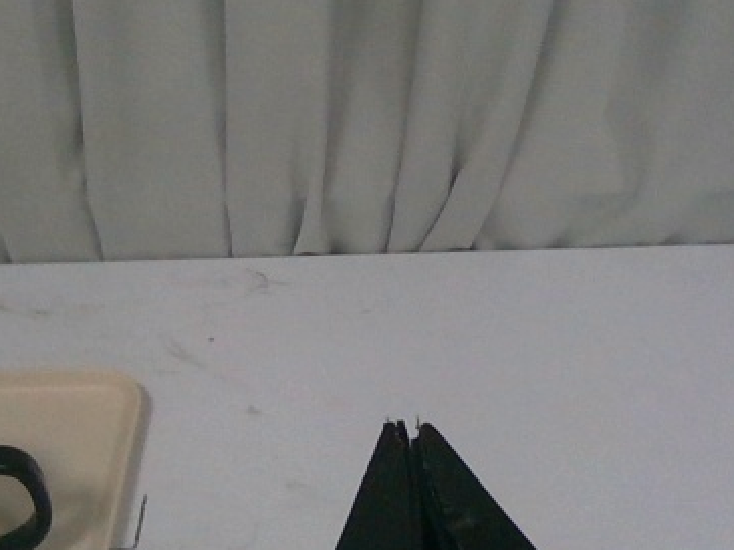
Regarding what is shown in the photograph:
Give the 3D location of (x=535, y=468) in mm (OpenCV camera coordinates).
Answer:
(93, 108, 456)

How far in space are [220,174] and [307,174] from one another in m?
0.063

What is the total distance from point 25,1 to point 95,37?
45 millimetres

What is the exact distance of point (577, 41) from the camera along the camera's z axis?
54.0 cm

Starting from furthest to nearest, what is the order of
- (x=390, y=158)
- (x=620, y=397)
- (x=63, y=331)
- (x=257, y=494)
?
1. (x=390, y=158)
2. (x=63, y=331)
3. (x=620, y=397)
4. (x=257, y=494)

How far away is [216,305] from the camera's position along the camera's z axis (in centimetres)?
57.7

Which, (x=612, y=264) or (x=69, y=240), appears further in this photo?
(x=612, y=264)

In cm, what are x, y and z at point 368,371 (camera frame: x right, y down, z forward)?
(0.0, 6.2, 52.0)

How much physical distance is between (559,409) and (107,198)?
342 millimetres

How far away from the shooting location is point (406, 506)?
3.22 inches

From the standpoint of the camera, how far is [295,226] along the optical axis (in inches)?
24.22

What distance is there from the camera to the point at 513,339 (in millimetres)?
555

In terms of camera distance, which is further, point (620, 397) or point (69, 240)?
point (69, 240)

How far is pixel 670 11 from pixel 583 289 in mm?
202

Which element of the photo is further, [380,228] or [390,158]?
[380,228]

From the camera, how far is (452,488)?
8.5 centimetres

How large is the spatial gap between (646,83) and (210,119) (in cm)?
30.2

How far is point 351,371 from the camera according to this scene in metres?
0.520

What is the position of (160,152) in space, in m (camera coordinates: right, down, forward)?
(-0.145, -0.087, 0.555)

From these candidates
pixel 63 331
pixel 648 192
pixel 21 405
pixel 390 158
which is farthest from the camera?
pixel 648 192

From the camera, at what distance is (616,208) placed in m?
0.634

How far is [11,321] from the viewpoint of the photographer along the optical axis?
55.1cm

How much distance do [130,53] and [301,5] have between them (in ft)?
0.376
